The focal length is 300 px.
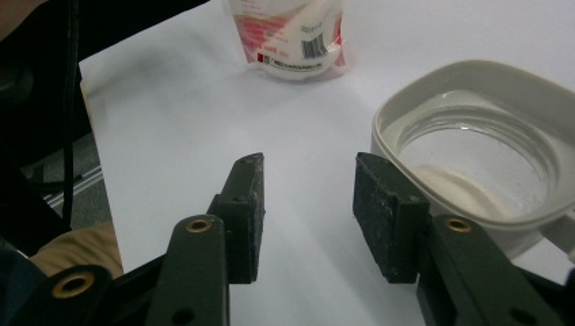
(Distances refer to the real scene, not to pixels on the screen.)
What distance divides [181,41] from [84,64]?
0.515ft

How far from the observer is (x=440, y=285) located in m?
0.063

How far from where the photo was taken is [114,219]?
26.0cm

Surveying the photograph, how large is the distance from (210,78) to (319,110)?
0.150m

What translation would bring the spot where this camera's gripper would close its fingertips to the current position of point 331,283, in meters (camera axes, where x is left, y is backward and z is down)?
(-0.020, -0.075, 0.070)

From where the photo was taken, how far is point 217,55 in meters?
0.381

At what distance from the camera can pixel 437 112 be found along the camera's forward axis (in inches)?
5.69

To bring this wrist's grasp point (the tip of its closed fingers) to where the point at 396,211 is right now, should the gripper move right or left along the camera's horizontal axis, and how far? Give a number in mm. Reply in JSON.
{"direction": "right", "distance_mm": 18}

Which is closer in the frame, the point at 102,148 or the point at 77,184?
the point at 102,148

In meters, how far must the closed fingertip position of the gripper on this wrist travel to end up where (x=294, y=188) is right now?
0.126

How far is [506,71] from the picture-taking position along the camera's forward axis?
0.418 feet

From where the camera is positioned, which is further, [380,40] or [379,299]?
[380,40]

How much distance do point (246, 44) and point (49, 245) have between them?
0.303m

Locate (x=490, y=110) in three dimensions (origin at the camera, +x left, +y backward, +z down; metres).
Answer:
(-0.096, -0.138, -0.024)

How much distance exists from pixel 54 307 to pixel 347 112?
253 mm

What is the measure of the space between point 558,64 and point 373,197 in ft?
0.925

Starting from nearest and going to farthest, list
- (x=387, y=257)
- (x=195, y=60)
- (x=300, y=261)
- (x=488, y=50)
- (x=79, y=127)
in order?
(x=387, y=257)
(x=300, y=261)
(x=488, y=50)
(x=195, y=60)
(x=79, y=127)

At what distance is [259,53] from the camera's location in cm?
31.0

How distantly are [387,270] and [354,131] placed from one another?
0.192m

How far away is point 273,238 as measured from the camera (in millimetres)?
215

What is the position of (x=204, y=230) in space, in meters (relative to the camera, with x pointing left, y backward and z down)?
(0.019, -0.069, 0.016)

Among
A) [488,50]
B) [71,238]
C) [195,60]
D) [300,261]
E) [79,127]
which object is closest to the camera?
[300,261]

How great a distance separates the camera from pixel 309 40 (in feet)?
0.858

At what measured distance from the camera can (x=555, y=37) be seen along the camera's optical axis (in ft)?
0.894

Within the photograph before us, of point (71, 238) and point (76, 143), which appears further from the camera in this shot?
point (76, 143)

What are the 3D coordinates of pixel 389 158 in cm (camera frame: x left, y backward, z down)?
(-3.4, -9.9, -0.1)

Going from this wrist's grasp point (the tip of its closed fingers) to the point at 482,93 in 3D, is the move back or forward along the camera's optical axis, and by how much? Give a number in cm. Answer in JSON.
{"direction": "forward", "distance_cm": 2.5}
